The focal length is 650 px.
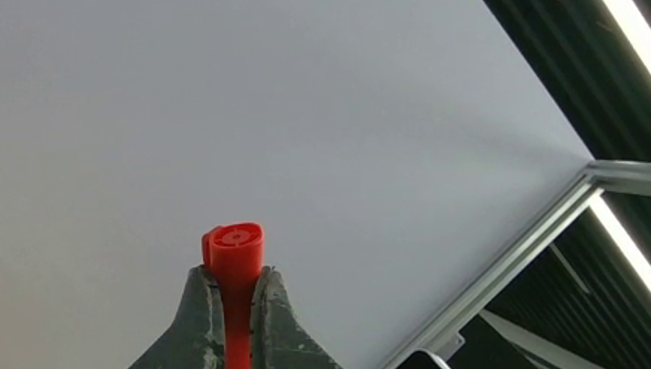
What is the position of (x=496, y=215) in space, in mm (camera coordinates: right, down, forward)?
(235, 45, 942)

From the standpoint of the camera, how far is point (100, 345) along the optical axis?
2.564ft

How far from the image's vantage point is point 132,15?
0.759m

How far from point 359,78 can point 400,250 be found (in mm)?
239

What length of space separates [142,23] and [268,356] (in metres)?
0.733

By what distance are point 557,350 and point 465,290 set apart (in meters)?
4.173

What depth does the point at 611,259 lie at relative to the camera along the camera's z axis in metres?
3.858

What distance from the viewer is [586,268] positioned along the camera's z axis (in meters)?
4.139

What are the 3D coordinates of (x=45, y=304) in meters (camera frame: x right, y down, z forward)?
(-0.346, 0.148, 0.755)

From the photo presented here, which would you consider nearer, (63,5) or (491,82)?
(63,5)

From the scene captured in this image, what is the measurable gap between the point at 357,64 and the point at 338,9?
0.075m

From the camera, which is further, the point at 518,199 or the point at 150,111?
the point at 518,199

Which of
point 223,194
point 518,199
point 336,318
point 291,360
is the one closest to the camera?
point 291,360

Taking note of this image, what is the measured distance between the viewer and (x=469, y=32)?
0.901 m

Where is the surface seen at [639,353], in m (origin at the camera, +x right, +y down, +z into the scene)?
(1.953, 1.065, 4.302)

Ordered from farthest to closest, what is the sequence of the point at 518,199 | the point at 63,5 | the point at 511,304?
the point at 511,304, the point at 518,199, the point at 63,5

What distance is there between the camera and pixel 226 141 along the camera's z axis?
81.0 centimetres

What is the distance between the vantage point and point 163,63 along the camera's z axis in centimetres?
77.6

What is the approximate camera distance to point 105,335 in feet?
2.566

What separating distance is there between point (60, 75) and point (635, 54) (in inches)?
91.51

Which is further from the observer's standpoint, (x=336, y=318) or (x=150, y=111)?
(x=336, y=318)

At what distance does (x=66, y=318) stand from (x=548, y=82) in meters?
2.665

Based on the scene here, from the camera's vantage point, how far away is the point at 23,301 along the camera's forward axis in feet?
2.450
